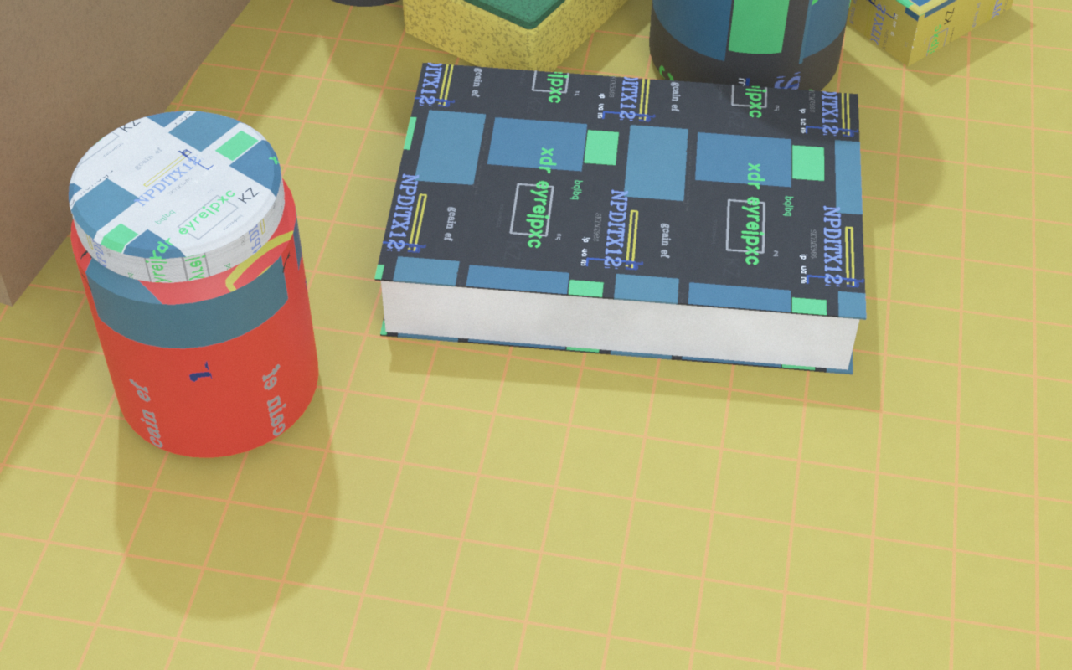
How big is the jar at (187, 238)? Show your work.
True size ~ 12.3 cm
Edge pixels: (150, 115), (250, 449)
Apparent size = sqrt((250 - 150)**2 + (449 - 115)**2) = 349 px
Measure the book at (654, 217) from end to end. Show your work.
True size ~ 18.0 cm
Edge pixels: (393, 196), (863, 235)
Apparent size = sqrt((863 - 393)**2 + (235 - 196)**2) = 472 px
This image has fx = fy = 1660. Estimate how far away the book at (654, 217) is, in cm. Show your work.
Distance = focal length * true size / apparent size = 1660 * 18.0 / 472 = 63.3 cm
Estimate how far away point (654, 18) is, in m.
0.718
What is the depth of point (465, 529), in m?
0.579
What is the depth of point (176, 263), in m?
0.519
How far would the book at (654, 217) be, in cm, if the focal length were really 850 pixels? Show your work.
Distance = focal length * true size / apparent size = 850 * 18.0 / 472 = 32.4 cm
